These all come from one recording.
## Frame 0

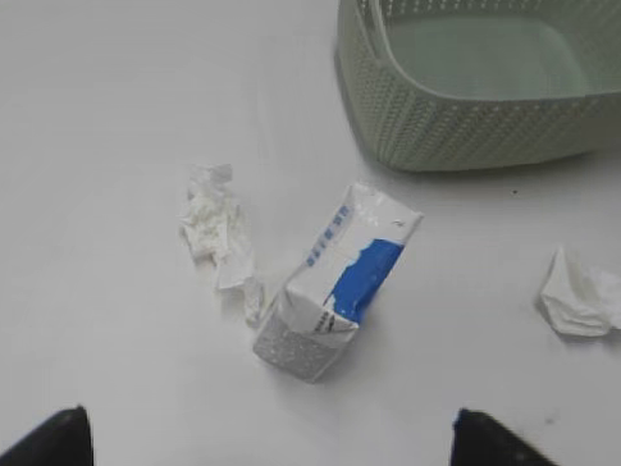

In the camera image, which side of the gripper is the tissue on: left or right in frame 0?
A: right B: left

A

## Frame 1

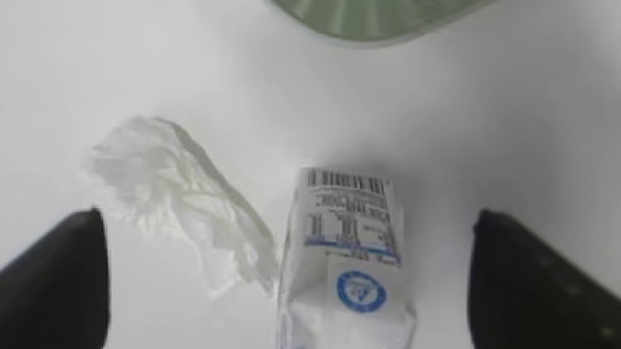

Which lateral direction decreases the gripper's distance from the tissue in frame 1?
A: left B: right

A

